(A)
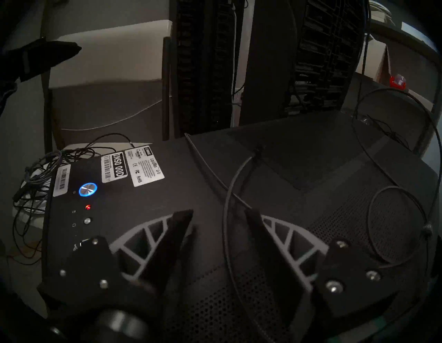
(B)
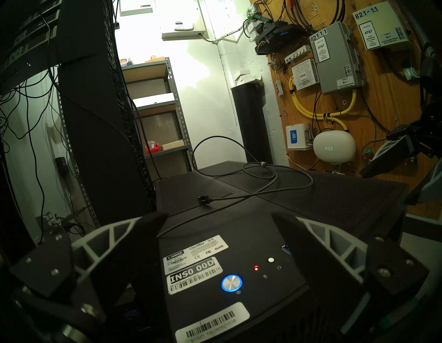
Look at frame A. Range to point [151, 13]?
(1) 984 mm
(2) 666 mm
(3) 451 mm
2
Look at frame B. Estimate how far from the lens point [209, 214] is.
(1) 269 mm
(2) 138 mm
1
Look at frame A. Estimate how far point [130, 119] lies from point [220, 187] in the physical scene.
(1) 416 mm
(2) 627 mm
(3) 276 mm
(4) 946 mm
4
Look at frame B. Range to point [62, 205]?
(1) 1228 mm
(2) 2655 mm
1
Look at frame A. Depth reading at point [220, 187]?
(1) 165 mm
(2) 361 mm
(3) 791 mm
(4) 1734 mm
1
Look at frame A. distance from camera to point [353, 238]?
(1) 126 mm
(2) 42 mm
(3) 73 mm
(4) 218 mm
1
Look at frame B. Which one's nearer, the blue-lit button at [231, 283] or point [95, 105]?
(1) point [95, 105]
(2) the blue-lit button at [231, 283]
2
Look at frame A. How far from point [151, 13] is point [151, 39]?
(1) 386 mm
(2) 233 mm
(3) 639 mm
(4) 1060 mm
1
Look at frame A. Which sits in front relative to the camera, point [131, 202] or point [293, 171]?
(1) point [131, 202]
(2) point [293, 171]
1
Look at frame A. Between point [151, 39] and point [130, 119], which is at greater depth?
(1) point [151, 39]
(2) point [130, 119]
2
